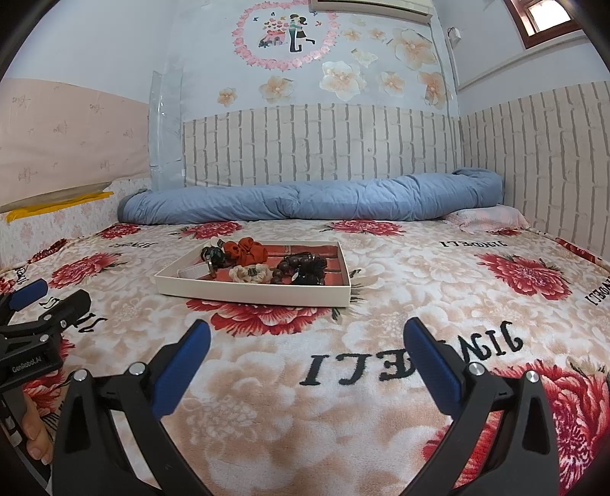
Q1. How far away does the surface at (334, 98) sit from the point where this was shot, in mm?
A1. 1183 mm

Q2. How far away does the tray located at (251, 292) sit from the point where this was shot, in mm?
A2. 339 mm

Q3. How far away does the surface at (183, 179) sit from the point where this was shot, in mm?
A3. 1360 mm

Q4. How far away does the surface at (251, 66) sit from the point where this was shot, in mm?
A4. 1130 mm

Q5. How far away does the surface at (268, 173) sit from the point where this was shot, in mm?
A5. 1344 mm

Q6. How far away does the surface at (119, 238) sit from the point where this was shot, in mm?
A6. 806 mm

